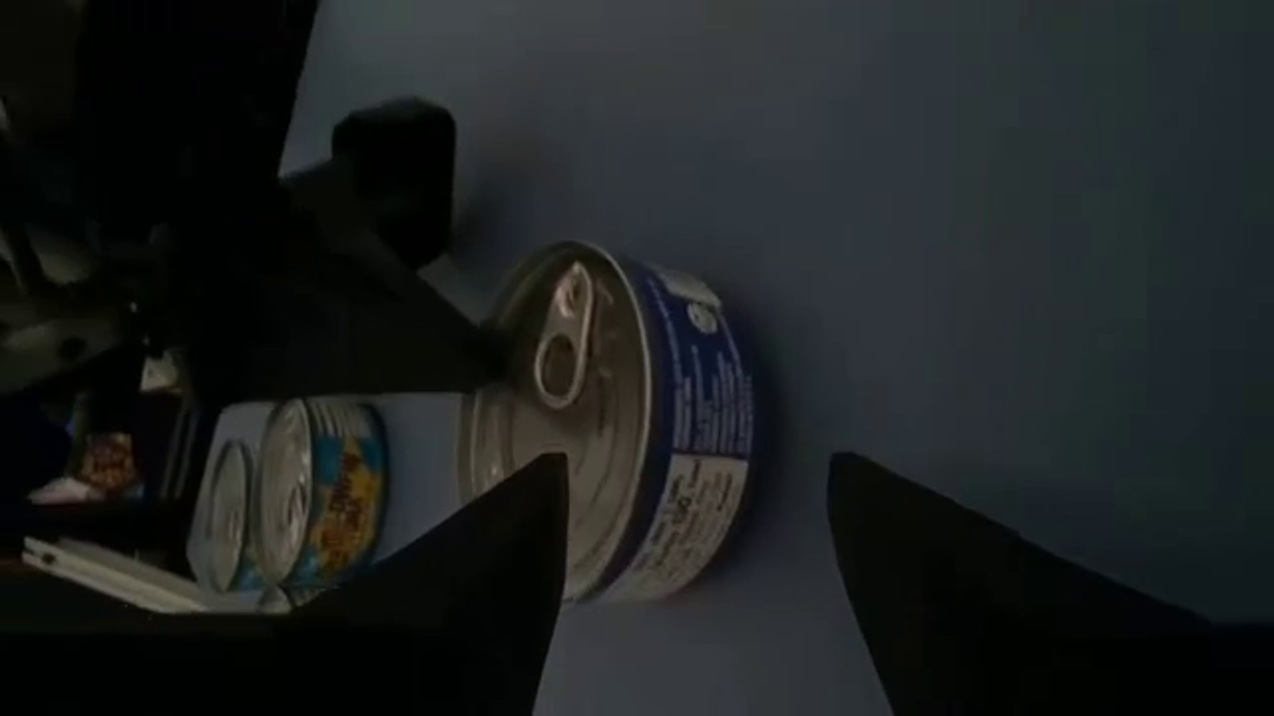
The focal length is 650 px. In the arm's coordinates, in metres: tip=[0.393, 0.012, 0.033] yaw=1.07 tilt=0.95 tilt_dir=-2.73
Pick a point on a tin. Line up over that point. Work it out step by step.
Tin: at (628, 448)
Where the gripper would land: (839, 468)
Error right in the image ≈ -0.024 m
Error up in the image ≈ 0.005 m
Image right, in the arm's axes = (cos(yaw), sin(yaw)) = (cos(1.07), sin(1.07)) = (0.480, 0.877)
Image up, in the arm's axes = (-sin(yaw), cos(yaw)) = (-0.877, 0.480)
Move = error right * image right + error up * image up = -0.024 * (0.480, 0.877) + 0.005 * (-0.877, 0.480) = (-0.016, -0.019) m
Goal = tip + move = (0.393, 0.012) + (-0.016, -0.019) = (0.377, -0.007) m
Length of the move = sqrt((-0.016)^2 + (-0.019)^2) = 0.025 m
Lined up already (within 0.02 m)? 0.025 >= 0.02, so no
